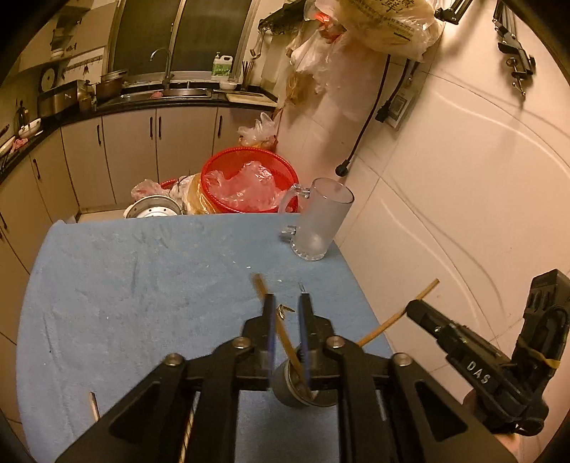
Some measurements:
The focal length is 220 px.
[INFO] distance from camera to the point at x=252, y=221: 48.1 cm.
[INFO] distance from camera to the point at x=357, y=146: 55.2 cm.
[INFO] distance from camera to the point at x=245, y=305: 33.9 cm.
